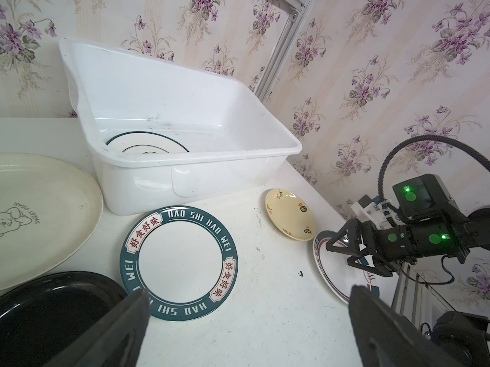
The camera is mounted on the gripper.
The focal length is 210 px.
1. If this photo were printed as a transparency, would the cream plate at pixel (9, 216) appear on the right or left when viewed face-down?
right
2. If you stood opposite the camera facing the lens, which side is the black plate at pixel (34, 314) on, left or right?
right
